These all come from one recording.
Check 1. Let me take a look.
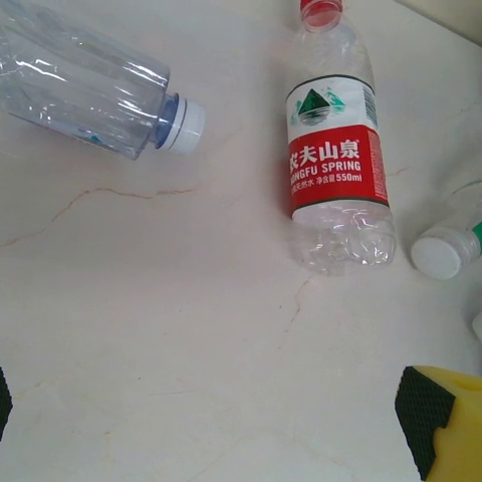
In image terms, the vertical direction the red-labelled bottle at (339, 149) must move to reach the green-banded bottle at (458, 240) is down.
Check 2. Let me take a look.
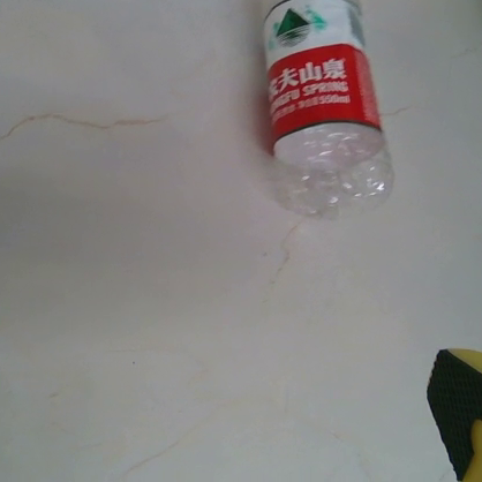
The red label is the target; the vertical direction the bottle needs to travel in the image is up.
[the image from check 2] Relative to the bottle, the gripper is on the left.
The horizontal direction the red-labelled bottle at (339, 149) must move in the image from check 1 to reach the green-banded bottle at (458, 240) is right.
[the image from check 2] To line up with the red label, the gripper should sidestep right.
